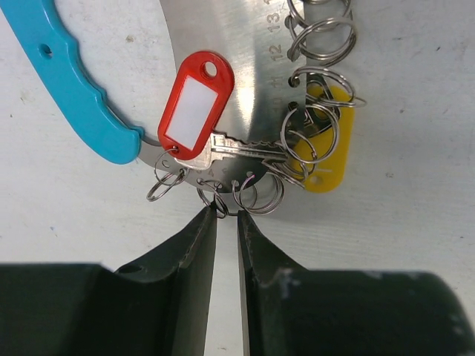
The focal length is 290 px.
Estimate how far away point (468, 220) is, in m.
0.13
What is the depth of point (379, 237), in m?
0.15
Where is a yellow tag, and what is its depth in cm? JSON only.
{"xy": [327, 177], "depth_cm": 13.2}
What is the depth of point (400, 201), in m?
0.13
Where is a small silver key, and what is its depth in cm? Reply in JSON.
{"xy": [221, 147], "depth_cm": 13.0}
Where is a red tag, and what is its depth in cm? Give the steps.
Location: (200, 94)
Edges: (171, 94), (220, 116)
Apparent size = sqrt((220 - 171)**2 + (116 - 94)**2) = 54 px
Actual size ~ 2.2 cm
Depth = focal length * actual size / apparent size = 290 * 2.2 / 54 = 11.8 cm
